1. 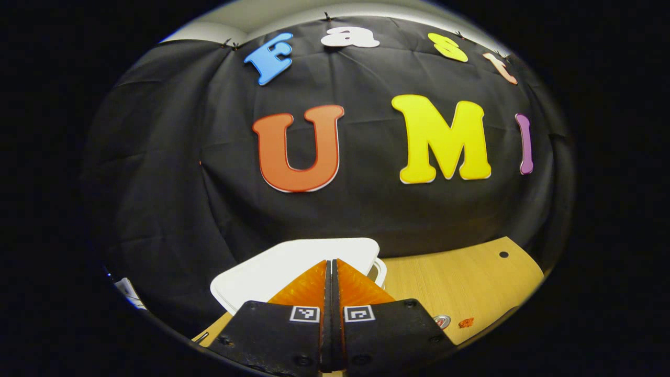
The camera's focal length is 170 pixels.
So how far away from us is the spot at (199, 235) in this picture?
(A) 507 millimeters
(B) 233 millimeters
A
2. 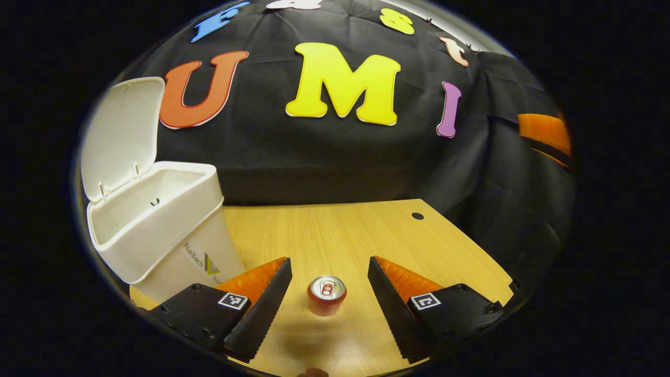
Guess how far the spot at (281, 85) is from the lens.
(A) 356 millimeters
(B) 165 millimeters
A
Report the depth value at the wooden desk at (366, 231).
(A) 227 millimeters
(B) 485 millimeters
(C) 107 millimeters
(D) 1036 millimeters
B
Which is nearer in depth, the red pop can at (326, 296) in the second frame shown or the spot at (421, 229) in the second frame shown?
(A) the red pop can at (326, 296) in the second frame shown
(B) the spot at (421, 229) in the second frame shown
A
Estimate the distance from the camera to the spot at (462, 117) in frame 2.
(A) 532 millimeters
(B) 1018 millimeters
A
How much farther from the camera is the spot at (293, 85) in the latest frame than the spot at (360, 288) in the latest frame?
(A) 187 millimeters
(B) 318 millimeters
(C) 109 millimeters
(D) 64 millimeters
D
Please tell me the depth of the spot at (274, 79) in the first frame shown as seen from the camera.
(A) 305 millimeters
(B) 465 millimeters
B
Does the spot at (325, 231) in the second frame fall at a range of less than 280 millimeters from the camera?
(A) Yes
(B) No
B
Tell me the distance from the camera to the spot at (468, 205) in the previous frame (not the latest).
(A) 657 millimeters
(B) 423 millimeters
B
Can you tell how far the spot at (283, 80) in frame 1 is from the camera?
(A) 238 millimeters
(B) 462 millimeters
B
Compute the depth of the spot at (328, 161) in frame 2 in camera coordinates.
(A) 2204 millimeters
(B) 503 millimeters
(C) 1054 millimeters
B
